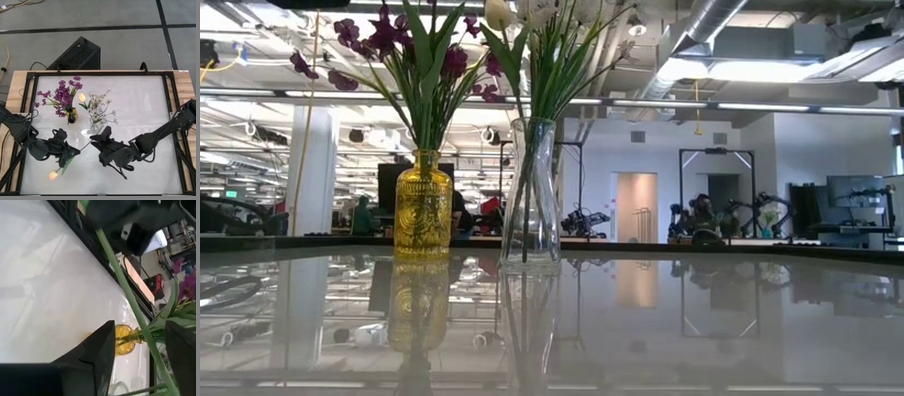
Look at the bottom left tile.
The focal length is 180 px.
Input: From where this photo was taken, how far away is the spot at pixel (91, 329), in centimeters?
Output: approximately 43.0 cm
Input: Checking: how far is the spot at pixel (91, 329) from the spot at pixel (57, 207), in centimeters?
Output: approximately 30.8 cm
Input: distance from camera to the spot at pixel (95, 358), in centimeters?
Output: approximately 6.2 cm
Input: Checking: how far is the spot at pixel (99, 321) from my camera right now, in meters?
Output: approximately 0.465 m
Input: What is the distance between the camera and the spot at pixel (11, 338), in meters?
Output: approximately 0.286 m
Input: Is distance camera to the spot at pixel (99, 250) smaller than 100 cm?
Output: yes
